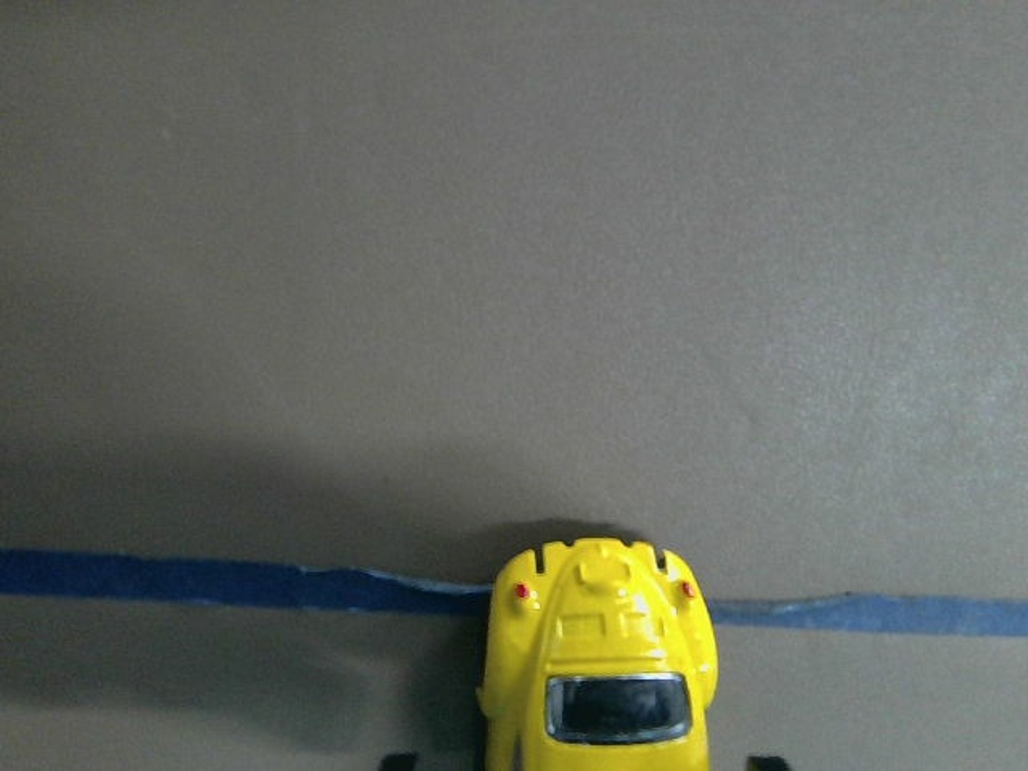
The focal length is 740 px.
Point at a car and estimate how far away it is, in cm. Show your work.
Position in the image: (601, 649)
Edge pixels: (485, 654), (717, 654)
Apparent span = 717 - 485 = 232 px
Actual span ≈ 4.4 cm
Depth = focal length × actual span / apparent span = 740 × 4.4 / 232 = 14.0 cm
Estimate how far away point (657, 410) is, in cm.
15.7
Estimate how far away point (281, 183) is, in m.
0.139
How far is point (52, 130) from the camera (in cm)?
13.3
